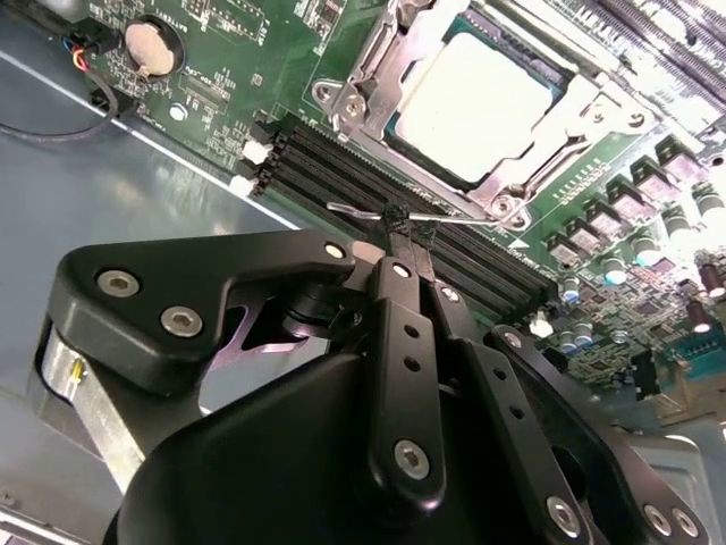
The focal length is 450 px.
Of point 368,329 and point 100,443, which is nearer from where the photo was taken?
point 100,443

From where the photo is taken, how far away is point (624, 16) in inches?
5.04

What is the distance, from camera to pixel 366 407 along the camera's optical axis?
0.071m

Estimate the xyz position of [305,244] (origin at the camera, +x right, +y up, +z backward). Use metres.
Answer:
(-0.013, 0.006, -0.110)

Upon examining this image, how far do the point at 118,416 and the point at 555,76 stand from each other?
0.487 ft

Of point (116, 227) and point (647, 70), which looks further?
point (116, 227)

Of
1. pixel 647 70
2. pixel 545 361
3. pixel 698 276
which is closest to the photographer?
pixel 545 361

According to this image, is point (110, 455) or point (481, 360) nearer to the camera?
point (110, 455)

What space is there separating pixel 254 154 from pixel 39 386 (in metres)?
0.122

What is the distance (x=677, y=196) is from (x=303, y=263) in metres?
0.142

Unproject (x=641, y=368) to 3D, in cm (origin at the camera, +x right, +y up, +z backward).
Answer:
(13.7, -4.8, -21.8)

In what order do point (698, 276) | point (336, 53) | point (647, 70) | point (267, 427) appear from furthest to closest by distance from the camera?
point (698, 276), point (336, 53), point (647, 70), point (267, 427)

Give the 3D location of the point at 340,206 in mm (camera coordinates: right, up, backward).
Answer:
(-9, 29, -205)

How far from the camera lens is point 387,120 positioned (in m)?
0.165

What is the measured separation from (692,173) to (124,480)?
0.179 meters

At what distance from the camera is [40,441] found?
0.127 metres

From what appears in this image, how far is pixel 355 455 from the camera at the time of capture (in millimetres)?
65

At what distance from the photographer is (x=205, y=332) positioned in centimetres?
7.2

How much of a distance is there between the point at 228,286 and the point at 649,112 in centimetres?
14.4

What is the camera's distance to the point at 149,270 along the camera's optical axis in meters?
0.078

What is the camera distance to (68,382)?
72mm

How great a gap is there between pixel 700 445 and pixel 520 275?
0.343 feet

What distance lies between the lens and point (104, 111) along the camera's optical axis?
19.6 centimetres
